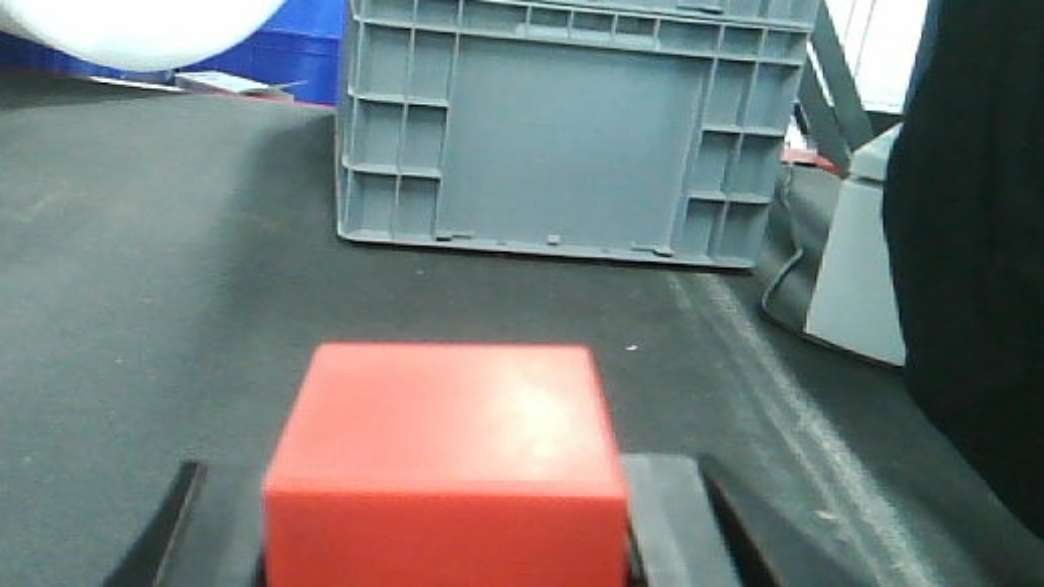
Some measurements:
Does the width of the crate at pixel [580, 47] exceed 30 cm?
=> No
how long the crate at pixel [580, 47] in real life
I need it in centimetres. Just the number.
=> 38.8
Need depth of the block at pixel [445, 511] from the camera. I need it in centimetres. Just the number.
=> 8.6
